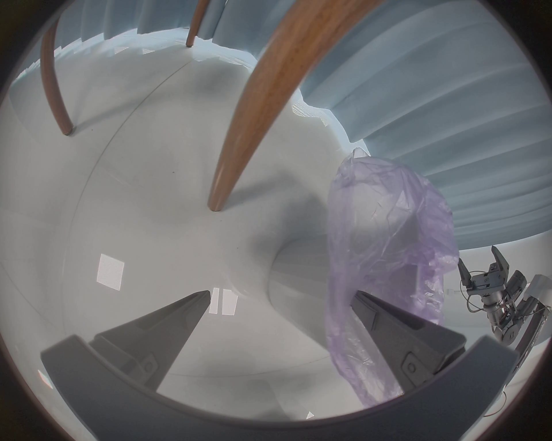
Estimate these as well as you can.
Is the surface at (x=221, y=262) at less than 40 cm from the camera? (yes/no)
Yes.
Order the surface at (x=252, y=266) and the surface at (x=277, y=161) by distance to the camera: which is closest?
The surface at (x=252, y=266).
Give the 3D distance separating the surface at (x=175, y=100) and the surface at (x=188, y=125). Measure in centimeters.
Approx. 7.9 cm.
